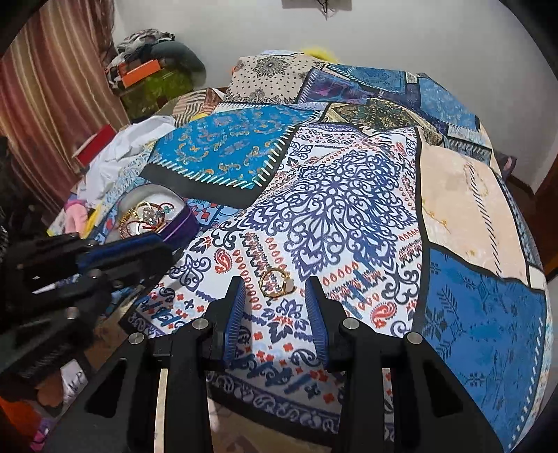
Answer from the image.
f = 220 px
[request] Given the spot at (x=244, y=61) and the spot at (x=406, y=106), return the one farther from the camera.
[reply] The spot at (x=244, y=61)
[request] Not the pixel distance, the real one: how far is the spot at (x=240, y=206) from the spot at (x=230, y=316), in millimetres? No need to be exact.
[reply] Around 146 millimeters
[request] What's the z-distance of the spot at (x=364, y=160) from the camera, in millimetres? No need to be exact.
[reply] Around 168 millimeters
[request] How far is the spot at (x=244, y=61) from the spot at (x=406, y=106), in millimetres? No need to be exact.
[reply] Around 480 millimeters
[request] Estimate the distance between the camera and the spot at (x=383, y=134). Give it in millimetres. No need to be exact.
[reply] Around 196 millimeters
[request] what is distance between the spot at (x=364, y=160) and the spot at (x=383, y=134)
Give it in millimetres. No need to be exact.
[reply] Around 66 millimeters
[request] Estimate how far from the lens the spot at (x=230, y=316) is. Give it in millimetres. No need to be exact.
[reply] Around 83 millimeters
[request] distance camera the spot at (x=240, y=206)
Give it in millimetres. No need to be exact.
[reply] Around 215 millimeters
